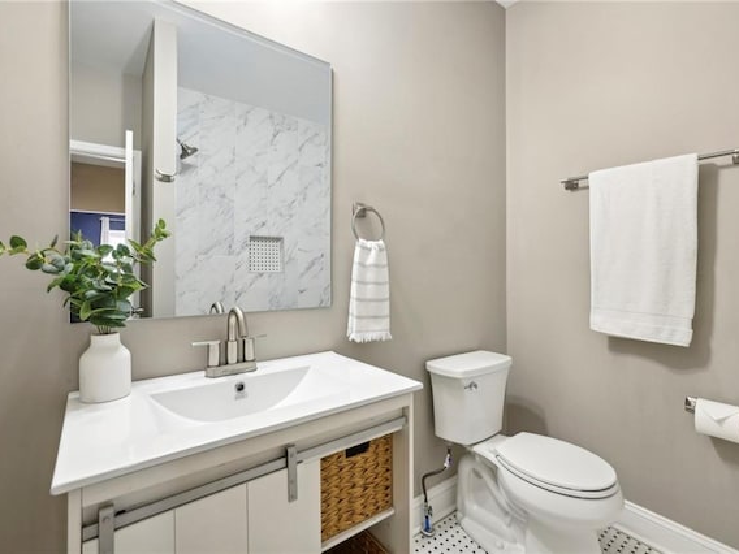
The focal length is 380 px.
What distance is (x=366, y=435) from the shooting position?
100 cm

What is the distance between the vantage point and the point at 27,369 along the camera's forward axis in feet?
3.00

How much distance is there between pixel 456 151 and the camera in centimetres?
185

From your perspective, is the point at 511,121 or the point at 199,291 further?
the point at 511,121

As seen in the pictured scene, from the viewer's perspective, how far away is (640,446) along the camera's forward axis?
159 cm

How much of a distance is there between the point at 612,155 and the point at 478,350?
3.58 ft

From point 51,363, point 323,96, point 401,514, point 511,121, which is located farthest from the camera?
point 511,121

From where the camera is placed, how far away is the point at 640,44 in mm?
1576

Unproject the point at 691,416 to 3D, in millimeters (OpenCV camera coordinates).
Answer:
(1249, 543, 1451)

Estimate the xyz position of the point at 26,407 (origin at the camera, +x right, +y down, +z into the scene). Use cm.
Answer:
(-83, 32, 91)

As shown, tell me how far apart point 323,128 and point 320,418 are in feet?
3.39

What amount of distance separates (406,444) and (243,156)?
1041 millimetres

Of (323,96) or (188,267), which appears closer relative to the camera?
(188,267)

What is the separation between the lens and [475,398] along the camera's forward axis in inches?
62.9

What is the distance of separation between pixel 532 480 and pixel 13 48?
192 centimetres

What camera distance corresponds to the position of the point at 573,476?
1.26 meters

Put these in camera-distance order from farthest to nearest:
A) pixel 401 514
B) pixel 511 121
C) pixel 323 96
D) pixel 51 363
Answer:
1. pixel 511 121
2. pixel 323 96
3. pixel 401 514
4. pixel 51 363

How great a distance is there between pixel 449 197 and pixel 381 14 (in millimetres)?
824

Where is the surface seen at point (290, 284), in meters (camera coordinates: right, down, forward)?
(-0.28, 0.03, 1.34)

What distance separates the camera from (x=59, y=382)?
950 mm

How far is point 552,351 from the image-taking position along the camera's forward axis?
6.20 feet

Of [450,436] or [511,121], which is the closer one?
[450,436]

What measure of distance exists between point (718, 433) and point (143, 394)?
184cm
